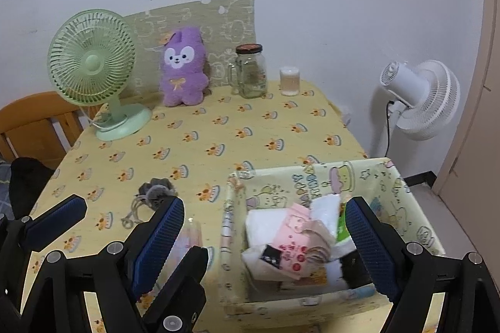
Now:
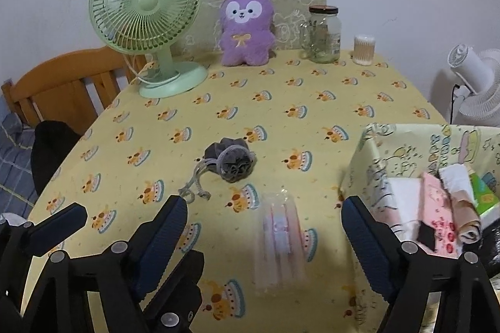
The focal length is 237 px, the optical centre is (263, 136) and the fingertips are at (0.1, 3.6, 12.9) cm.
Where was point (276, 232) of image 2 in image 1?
[180, 249]
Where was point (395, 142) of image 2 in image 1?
[259, 183]
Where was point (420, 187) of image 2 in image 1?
[285, 216]
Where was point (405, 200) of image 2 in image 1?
[267, 227]
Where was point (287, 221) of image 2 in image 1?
[189, 242]
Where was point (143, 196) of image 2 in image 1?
[98, 224]
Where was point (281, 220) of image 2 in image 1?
[185, 241]
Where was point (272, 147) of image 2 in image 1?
[191, 183]
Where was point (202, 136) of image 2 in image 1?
[141, 175]
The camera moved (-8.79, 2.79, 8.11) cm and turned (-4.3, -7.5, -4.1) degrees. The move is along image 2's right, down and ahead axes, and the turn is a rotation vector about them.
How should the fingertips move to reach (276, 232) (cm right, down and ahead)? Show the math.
In image 1: (180, 249)
Lens distortion: too large to triangulate
Depth: about 19.8 cm
Right of the camera: about 1.1 cm
Down from the camera: about 8.5 cm
Offset = (right, down, depth) - fingertips = (1.1, 8.5, 19.8) - (0.1, 3.6, 12.9) = (1.0, 4.9, 6.9) cm
Between the fingers? no
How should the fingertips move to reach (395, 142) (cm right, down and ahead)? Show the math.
In image 1: (259, 183)
Lens distortion: too large to triangulate
Depth: about 18.3 cm
Right of the camera: about 11.4 cm
Down from the camera: about 0.6 cm
Offset = (right, down, depth) - fingertips = (11.4, 0.6, 18.3) - (0.1, 3.6, 12.9) = (11.3, -3.0, 5.4) cm
Between the fingers? no
